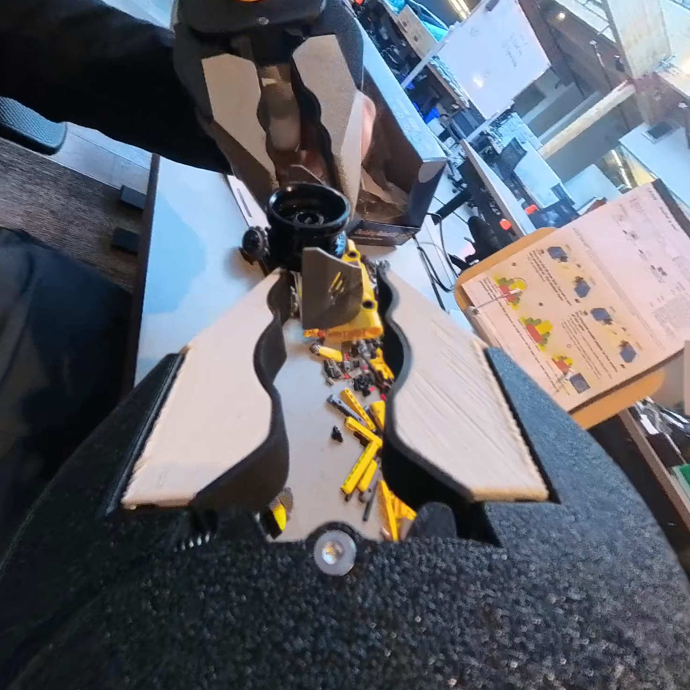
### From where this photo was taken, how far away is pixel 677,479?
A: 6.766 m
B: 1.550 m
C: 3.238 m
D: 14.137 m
B: 1.550 m

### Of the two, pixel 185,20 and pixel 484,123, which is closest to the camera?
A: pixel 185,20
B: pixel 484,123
A: pixel 185,20

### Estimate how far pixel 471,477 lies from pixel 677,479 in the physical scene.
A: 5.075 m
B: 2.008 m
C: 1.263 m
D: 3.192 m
B: 2.008 m

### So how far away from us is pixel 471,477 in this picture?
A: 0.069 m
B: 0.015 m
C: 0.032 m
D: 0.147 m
A: 0.069 m

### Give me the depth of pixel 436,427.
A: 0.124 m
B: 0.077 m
B: 0.077 m

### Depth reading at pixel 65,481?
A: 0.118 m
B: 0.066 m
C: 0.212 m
B: 0.066 m

